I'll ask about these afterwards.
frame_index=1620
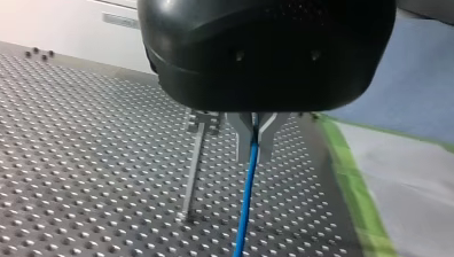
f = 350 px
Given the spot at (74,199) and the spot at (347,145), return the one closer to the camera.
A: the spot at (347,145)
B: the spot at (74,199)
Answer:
B
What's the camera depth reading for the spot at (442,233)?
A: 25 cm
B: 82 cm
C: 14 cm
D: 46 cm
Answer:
D
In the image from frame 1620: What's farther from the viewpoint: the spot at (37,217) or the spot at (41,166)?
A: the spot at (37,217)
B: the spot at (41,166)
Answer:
B
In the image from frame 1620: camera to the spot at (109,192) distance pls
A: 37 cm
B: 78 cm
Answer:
A
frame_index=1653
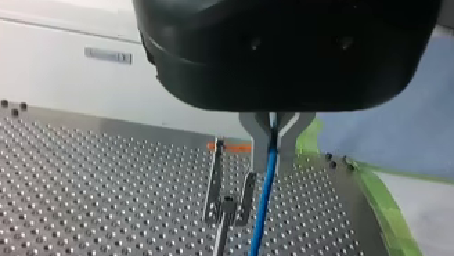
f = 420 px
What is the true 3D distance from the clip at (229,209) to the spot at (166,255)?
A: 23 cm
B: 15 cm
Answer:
B
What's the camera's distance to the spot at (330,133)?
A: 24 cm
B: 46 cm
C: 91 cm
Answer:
C
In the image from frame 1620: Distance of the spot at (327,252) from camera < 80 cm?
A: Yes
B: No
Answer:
A
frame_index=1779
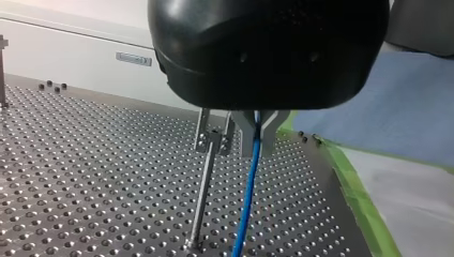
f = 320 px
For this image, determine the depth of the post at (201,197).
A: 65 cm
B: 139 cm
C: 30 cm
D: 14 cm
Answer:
C
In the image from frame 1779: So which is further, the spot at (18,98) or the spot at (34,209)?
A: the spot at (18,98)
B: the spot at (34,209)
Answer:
A
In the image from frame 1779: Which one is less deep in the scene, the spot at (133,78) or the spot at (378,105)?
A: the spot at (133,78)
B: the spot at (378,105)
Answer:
B
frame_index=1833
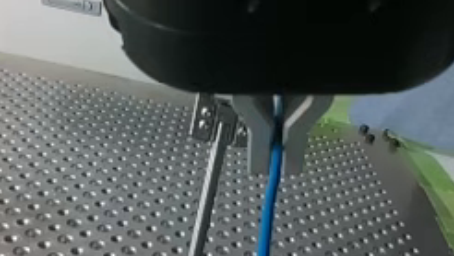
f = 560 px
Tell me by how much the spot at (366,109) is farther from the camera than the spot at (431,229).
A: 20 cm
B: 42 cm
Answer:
B
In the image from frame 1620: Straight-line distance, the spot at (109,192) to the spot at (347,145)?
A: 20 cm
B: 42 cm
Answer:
B
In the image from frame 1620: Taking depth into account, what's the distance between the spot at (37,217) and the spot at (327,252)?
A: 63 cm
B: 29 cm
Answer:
B
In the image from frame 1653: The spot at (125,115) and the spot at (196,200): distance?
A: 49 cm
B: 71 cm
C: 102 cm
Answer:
B
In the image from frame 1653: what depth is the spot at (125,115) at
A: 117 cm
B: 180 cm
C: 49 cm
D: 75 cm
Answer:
A
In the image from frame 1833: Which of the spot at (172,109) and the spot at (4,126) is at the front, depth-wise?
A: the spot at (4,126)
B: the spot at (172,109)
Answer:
A
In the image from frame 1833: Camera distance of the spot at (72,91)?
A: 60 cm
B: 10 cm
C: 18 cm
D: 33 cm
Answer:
A
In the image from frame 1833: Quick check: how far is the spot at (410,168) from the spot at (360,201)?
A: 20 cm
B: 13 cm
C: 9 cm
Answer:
B
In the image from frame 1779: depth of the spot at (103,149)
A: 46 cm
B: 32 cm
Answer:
A
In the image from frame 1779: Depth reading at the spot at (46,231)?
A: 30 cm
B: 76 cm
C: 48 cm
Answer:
A
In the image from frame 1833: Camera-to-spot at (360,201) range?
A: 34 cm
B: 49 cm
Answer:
B
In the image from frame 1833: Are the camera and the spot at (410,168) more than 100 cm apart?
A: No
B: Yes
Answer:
A
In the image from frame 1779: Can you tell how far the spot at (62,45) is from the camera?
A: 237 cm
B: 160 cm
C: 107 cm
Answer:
C
